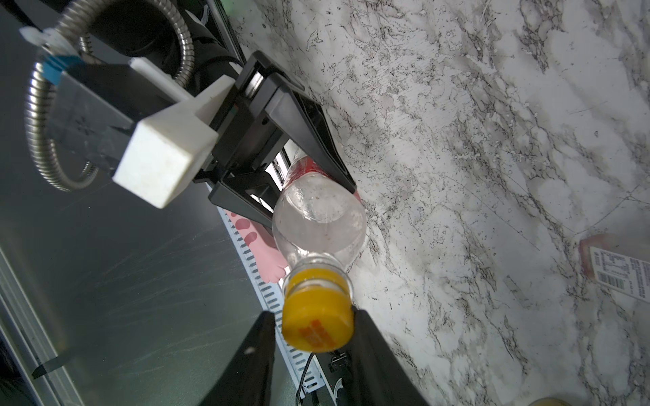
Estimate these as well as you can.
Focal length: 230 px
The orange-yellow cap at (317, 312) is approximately 2.5cm in width.
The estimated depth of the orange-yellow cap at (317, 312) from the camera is 7.8cm.
